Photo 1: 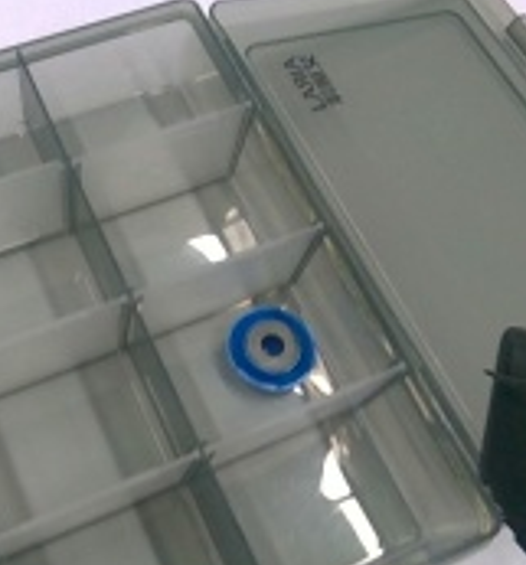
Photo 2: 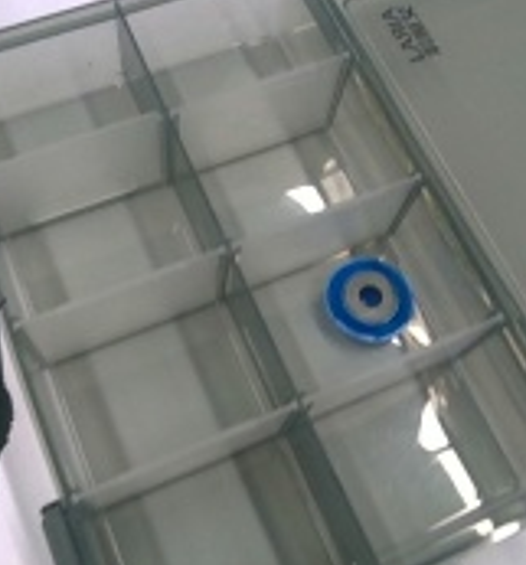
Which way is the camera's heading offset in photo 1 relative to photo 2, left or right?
right

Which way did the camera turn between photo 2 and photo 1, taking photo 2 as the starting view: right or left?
right

